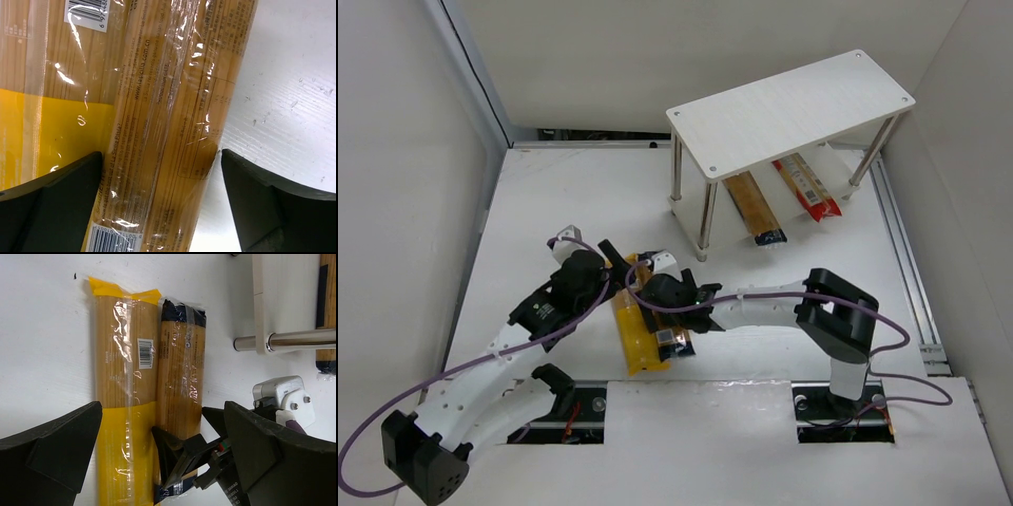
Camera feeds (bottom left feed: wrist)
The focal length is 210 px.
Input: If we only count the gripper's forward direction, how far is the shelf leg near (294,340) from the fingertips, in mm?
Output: Roughly 135 mm ahead of the tips.
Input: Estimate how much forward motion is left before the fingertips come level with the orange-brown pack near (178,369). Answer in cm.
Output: Around 10.7 cm forward.
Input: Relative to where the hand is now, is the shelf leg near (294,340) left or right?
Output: Right, judging by the image.
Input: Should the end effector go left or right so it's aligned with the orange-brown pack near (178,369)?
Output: Right for the orange-brown pack near (178,369).
